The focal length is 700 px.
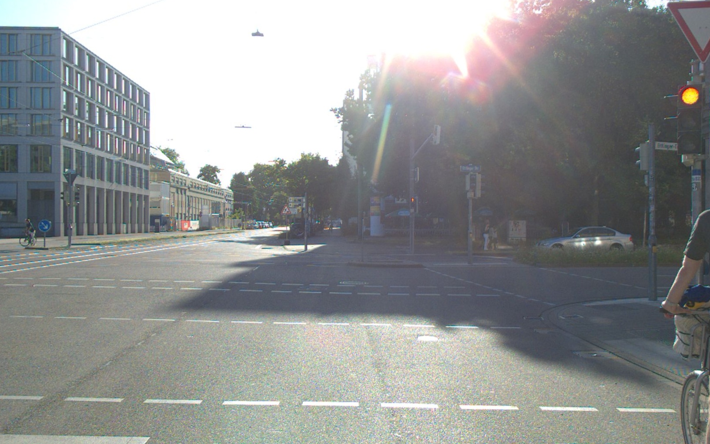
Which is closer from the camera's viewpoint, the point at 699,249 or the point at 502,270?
the point at 699,249

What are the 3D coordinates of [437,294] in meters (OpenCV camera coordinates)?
(1.91, 1.60, 16.32)

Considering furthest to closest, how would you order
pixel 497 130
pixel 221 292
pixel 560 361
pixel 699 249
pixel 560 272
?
pixel 497 130
pixel 560 272
pixel 221 292
pixel 560 361
pixel 699 249

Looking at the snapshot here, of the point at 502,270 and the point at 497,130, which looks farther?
the point at 497,130

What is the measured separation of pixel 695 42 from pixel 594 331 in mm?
4311

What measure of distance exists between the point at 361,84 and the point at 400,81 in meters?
3.14

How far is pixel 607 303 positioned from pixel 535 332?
4.11 metres

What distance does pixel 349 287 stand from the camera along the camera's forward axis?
17.6 m

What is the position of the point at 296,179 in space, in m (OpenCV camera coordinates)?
(-6.38, -4.45, 76.69)

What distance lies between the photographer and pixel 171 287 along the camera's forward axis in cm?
1667

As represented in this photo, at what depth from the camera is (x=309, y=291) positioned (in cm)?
1638

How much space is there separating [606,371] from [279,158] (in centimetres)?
7220

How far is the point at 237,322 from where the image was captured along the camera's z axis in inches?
441

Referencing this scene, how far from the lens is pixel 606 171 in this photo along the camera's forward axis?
42.7 meters

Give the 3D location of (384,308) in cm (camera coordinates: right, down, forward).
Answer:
(57, 158, 1343)

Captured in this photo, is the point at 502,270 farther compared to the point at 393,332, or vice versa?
the point at 502,270

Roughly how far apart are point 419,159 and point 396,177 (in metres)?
1.85

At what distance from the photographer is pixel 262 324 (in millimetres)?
11025

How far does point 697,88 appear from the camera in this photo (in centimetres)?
847

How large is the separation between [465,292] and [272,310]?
5.63 meters

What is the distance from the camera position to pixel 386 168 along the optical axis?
166 ft

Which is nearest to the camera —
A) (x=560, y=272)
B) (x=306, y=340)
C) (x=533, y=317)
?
(x=306, y=340)

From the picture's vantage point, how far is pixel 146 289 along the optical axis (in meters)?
16.0
